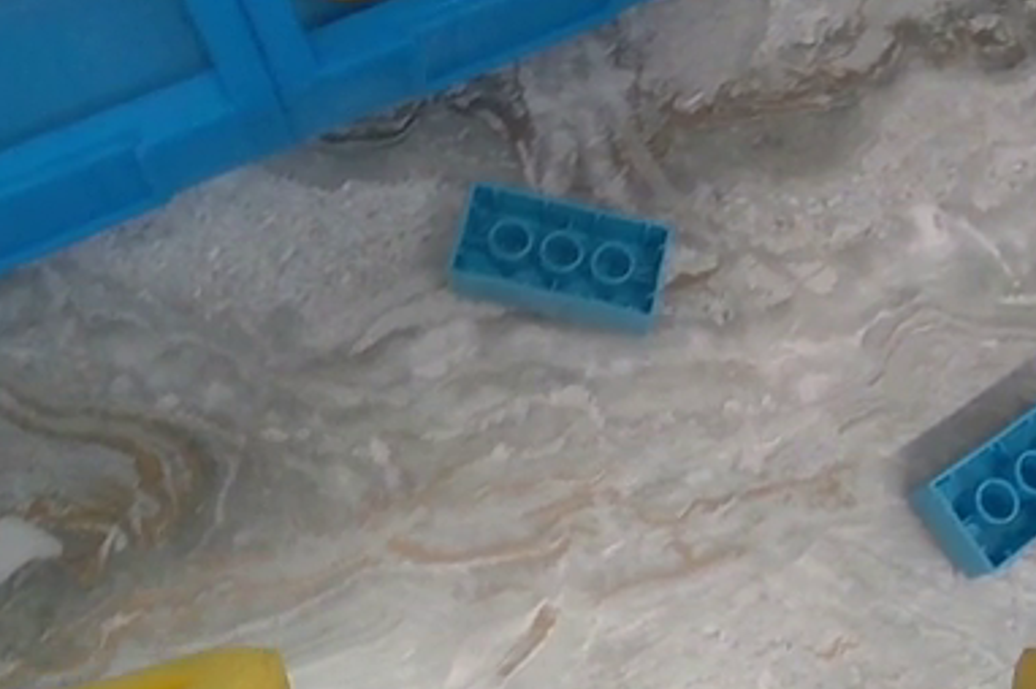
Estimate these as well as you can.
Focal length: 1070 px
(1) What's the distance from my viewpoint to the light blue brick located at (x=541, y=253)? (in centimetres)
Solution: About 32.5 centimetres
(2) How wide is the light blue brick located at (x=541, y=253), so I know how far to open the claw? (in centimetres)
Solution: About 3.5 centimetres
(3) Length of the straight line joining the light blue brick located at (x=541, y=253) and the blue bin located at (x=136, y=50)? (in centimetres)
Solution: About 15.7 centimetres
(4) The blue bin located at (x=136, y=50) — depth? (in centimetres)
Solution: About 35.4 centimetres
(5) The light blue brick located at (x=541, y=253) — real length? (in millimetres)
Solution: About 65 millimetres
